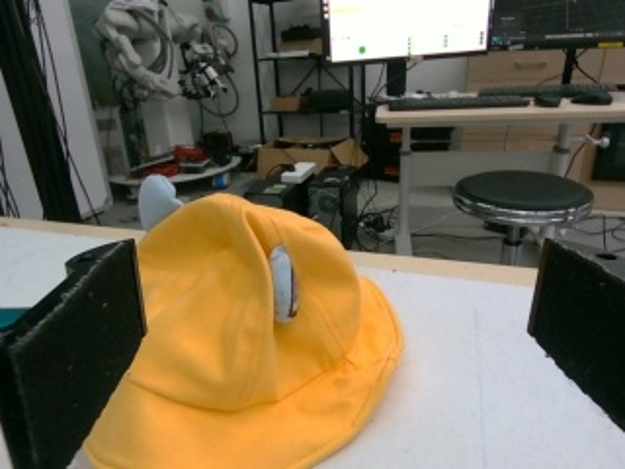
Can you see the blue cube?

no

